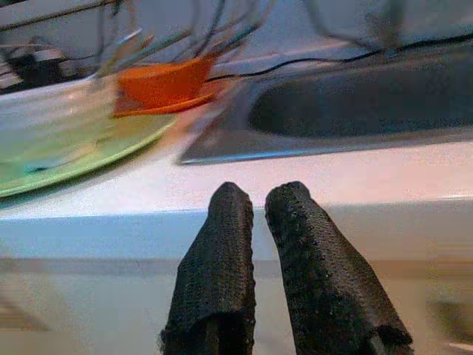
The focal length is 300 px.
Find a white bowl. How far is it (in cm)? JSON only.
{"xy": [48, 122], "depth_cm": 22.4}
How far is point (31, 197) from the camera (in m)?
0.209
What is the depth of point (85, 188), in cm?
20.8
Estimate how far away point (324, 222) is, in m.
0.076
